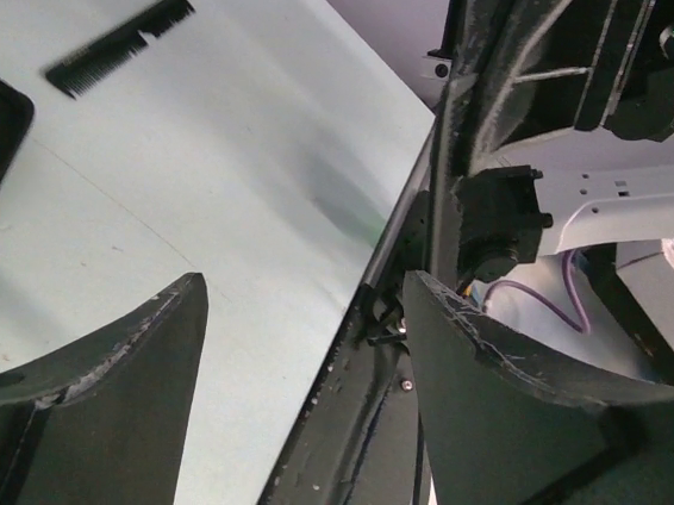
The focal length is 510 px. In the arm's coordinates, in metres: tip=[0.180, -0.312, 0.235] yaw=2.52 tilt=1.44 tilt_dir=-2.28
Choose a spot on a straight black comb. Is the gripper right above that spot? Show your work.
Straight black comb: pixel (97, 58)
Going straight down, the gripper lands at: (92, 412)
Offset right in the picture ≈ -0.055 m
Offset up in the picture ≈ 0.271 m
Picture right, in the arm's axes = (cos(yaw), sin(yaw)) = (cos(2.52), sin(2.52)) = (-0.813, 0.582)
Picture up, in the arm's axes = (-sin(yaw), cos(yaw)) = (-0.582, -0.813)
Move = offset right · picture right + offset up · picture up = -0.055 · (-0.813, 0.582) + 0.271 · (-0.582, -0.813) = (-0.113, -0.252) m
Target = tip + move = (0.180, -0.312) + (-0.113, -0.252) = (0.067, -0.564) m
Distance to move = √((-0.113)² + (-0.252)²) = 0.276 m
Lined up (within 0.02 m)? 0.276 ≥ 0.02, so no
